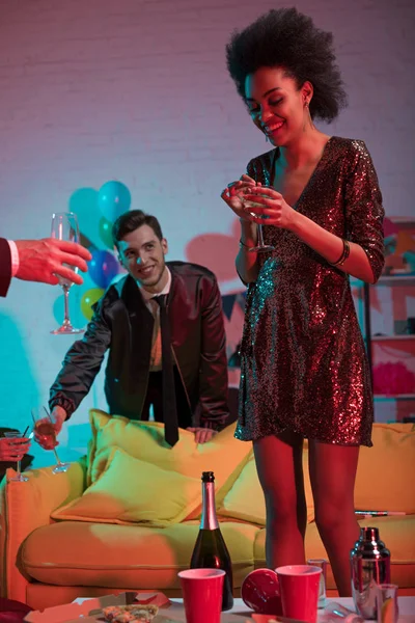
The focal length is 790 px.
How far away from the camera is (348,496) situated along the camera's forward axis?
74.2 inches

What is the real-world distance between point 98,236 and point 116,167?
422mm

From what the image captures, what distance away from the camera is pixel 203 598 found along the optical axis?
129 cm

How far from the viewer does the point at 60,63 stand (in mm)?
4719

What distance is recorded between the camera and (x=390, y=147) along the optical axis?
15.0 feet

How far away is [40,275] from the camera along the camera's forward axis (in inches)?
60.3

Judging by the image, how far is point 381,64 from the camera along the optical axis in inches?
179

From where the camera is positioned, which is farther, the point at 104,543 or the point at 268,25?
the point at 104,543

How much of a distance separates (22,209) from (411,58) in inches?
95.5

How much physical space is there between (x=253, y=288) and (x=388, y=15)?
3118 mm

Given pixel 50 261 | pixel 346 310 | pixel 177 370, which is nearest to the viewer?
pixel 50 261

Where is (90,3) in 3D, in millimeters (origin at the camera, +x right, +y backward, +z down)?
(-695, -4730, -1832)

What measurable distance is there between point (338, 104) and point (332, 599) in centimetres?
127

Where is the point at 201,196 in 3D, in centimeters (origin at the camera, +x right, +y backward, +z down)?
(-3, -461, -66)

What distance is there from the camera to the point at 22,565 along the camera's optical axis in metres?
2.90

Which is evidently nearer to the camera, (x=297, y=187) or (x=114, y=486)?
(x=297, y=187)

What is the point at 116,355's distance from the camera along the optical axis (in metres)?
3.89

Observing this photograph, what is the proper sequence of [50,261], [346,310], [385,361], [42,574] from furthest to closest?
[385,361] → [42,574] → [346,310] → [50,261]

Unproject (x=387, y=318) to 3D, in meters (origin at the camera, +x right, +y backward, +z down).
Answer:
(1.03, -4.55, 0.04)

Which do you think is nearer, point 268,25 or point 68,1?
point 268,25

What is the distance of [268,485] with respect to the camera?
1.93 meters

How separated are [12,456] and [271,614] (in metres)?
1.45

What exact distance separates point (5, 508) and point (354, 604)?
179cm
